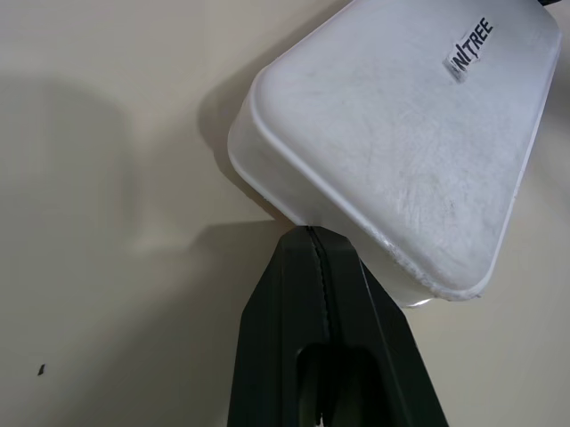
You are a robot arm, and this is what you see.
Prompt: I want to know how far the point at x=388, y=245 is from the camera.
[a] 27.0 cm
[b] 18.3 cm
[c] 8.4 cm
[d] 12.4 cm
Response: [c]

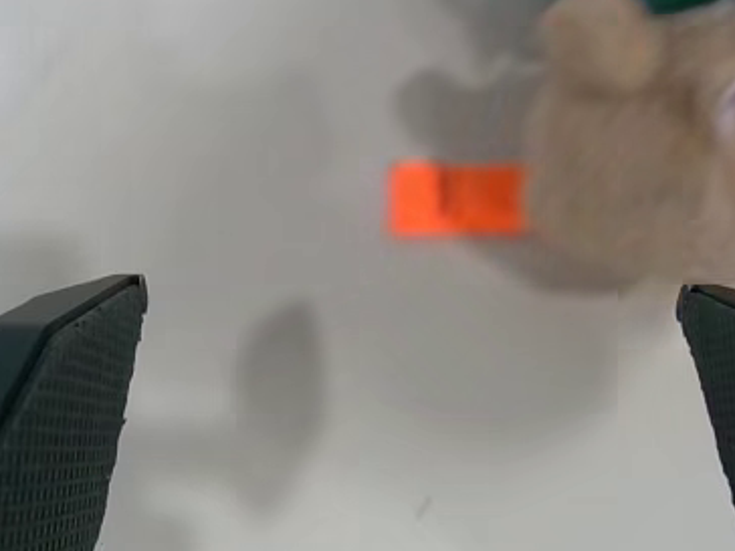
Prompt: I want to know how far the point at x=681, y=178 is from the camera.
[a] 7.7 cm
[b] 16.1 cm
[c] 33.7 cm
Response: [b]

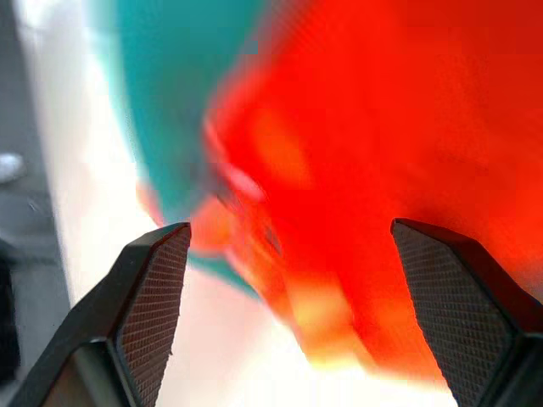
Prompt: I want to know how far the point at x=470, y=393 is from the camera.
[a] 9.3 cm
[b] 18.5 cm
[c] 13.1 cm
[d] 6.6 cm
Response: [d]

